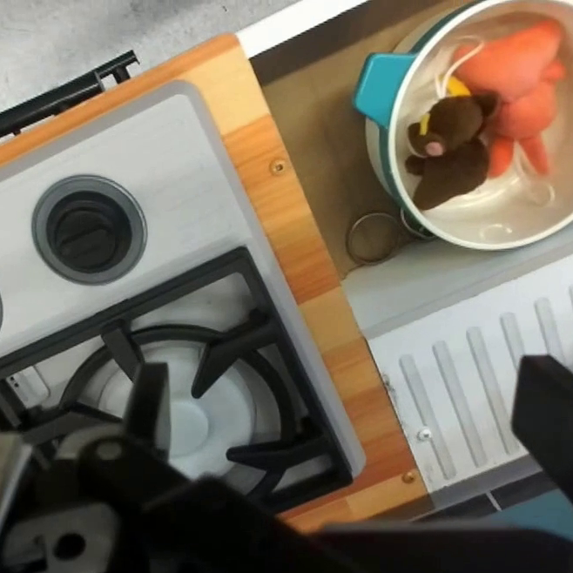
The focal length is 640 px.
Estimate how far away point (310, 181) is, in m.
0.372
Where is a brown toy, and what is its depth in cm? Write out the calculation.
Position in the image: (447, 159)
Endpoints: (446, 200), (454, 96)
Span in pixels = sqrt((454 - 446)**2 + (200 - 96)**2) = 104 px
Actual span ~ 5.4 cm
Depth = focal length * actual span / span in pixels = 640 * 5.4 / 104 = 33.2 cm
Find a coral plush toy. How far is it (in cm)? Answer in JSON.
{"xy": [513, 70], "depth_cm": 32.6}
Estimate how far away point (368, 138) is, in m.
0.357
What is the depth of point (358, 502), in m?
0.360
